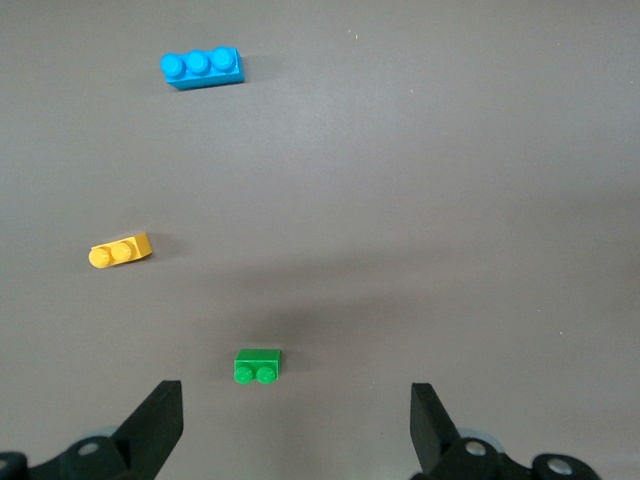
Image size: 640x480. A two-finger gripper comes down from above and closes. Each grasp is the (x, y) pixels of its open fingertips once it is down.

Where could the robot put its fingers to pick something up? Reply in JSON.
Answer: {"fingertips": [[116, 233], [128, 266]]}

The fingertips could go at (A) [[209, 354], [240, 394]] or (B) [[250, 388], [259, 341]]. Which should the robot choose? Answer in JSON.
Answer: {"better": "B", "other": "misses"}

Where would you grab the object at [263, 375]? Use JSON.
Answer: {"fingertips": [[233, 365], [283, 364]]}

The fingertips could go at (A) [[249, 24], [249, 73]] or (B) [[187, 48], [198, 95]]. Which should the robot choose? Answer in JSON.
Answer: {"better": "B", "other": "slips"}

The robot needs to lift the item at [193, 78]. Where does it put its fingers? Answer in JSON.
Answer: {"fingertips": [[201, 47], [208, 90]]}

